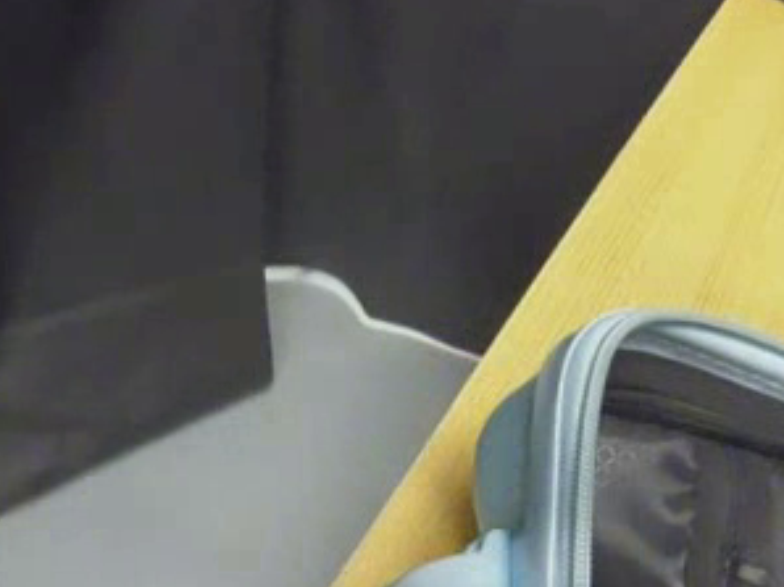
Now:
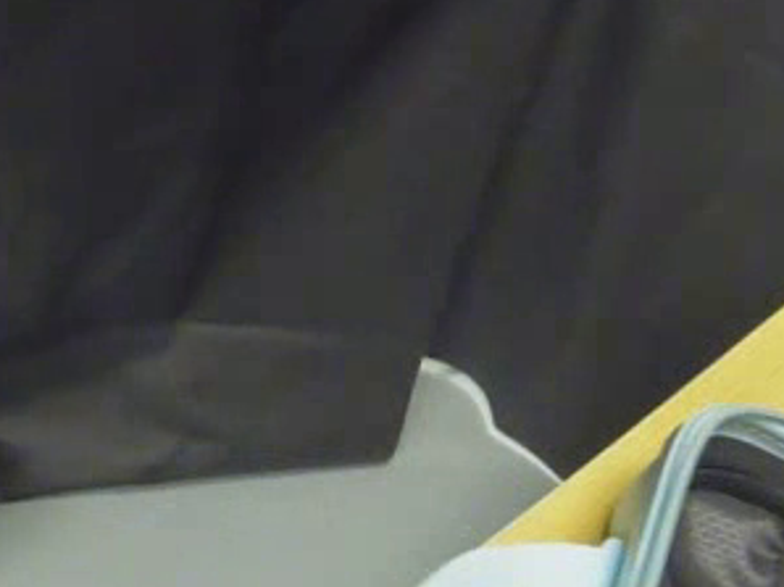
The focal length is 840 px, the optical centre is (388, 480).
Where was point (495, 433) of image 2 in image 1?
[371, 321]
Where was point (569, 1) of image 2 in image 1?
out of view
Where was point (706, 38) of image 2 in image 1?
out of view
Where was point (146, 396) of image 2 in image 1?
[4, 410]
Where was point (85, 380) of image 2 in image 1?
out of view
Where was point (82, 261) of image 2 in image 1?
out of view
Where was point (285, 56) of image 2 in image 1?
out of view
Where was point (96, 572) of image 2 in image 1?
out of view
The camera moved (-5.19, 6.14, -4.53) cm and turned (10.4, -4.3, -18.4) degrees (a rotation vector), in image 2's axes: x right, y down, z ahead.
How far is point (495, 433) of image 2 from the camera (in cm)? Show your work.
In image 1: (371, 321)
Lens distortion: too large to triangulate
Depth by eye ≈ 123.9 cm
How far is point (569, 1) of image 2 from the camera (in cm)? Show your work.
In image 1: out of view, so can't triangulate
Depth by eye ≈ 66.9 cm
